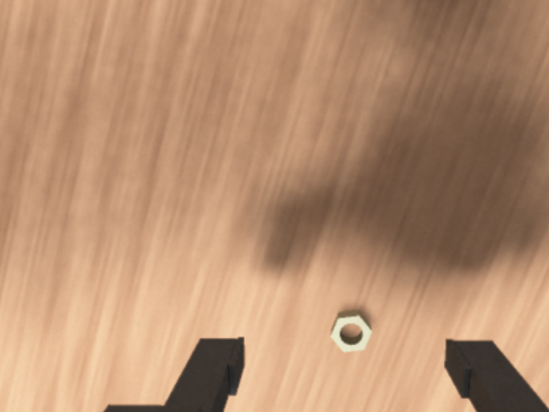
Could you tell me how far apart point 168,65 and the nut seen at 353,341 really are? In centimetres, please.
14.7 cm.

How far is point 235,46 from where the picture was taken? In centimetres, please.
20.8 cm.

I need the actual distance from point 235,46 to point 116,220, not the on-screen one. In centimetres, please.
9.5 cm.

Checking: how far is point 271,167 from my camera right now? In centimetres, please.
21.3 cm.

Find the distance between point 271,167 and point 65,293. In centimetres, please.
11.7 cm.

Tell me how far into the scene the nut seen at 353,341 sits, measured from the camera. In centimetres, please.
21.5 cm.

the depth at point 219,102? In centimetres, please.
21.2 cm.

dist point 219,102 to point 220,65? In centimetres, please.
1.6 cm.

